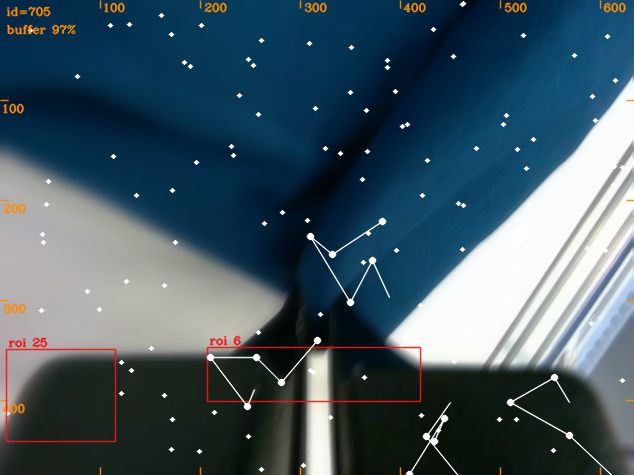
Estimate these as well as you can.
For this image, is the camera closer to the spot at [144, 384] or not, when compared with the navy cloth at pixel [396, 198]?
Yes.
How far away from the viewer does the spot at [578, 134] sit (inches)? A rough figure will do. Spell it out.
Five inches.
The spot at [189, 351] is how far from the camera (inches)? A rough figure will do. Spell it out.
Six inches.
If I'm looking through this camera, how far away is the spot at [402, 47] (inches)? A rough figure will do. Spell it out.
Six inches.
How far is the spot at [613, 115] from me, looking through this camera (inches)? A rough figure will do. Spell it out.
Nine inches.
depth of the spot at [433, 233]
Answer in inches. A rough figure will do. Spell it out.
Six inches.
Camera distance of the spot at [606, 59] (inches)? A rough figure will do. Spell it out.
Five inches.
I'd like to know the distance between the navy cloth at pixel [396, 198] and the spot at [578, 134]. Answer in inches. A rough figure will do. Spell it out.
Three inches.
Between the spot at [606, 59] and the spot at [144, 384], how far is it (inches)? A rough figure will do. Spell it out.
Six inches.
